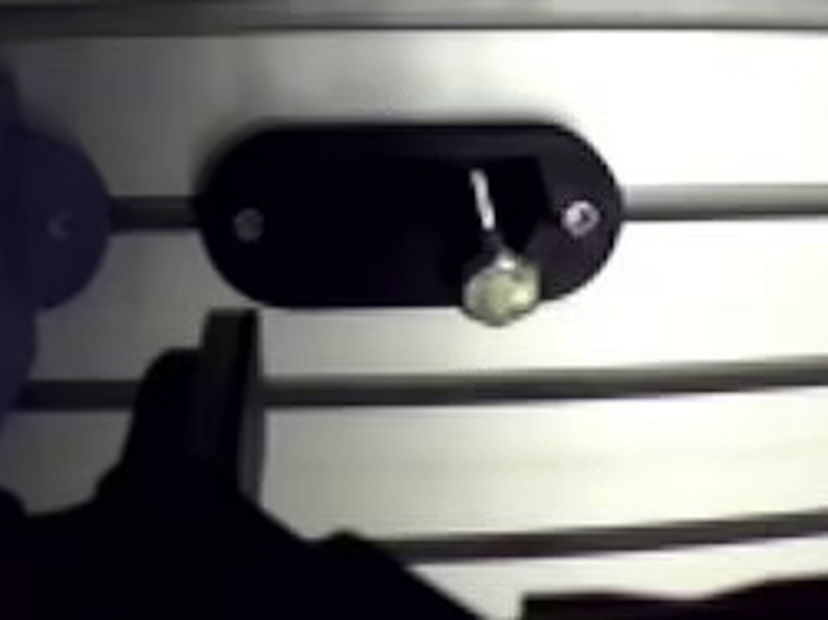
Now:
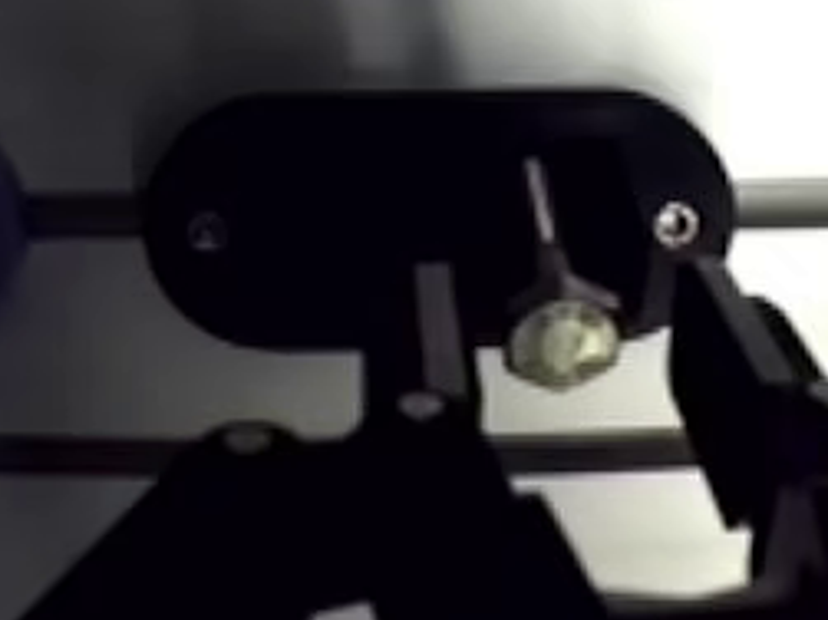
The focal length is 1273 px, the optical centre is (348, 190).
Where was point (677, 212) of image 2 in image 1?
[582, 209]
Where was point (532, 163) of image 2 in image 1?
[477, 174]
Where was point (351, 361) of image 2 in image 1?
[351, 316]
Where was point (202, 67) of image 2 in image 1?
[243, 107]
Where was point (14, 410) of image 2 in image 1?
[96, 360]
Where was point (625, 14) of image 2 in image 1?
[544, 69]
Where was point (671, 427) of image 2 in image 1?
[582, 369]
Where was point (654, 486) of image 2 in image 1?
[571, 413]
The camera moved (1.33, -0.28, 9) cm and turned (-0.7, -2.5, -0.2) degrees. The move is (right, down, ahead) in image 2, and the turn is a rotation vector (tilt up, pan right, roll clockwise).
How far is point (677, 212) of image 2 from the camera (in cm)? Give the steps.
Same point in image 1: (582, 209)
Lens distortion: too large to triangulate
Estimated depth: about 21.7 cm
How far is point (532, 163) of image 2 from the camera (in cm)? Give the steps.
Same point in image 1: (477, 174)
Lens distortion: small
Corrected for the turn = (477, 174) rotated by (0.7, 2.5, 0.2) degrees = (534, 159)
Disparity in y = 159 - 163 = -4 px, too small to triangulate
Estimated depth: about 21.2 cm
